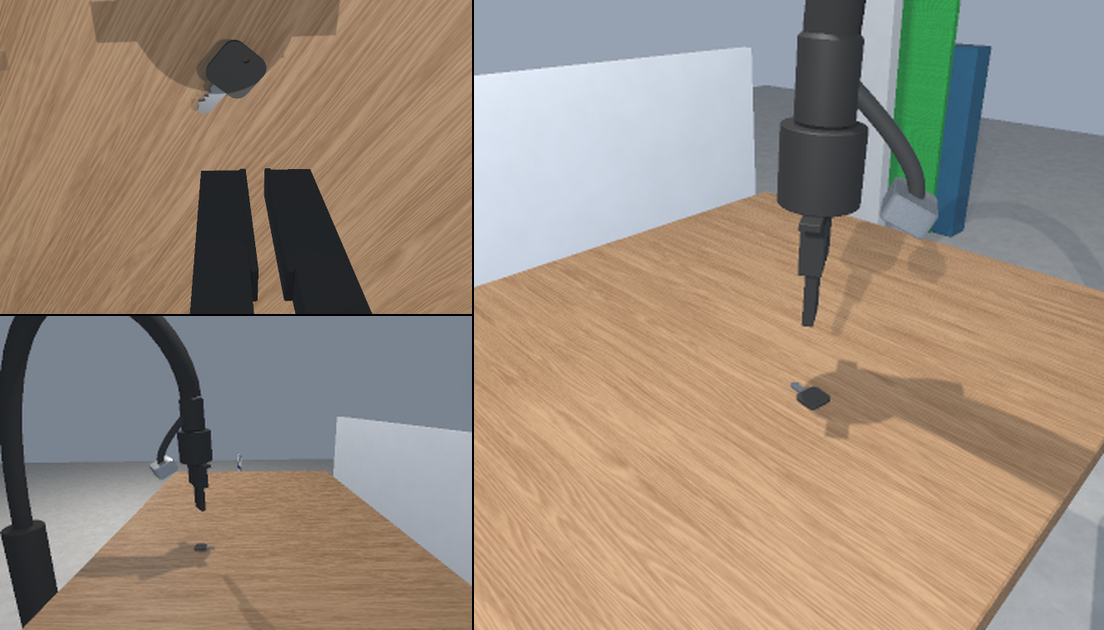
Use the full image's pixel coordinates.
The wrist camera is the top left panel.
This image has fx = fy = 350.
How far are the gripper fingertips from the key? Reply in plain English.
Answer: About 3.4 inches.
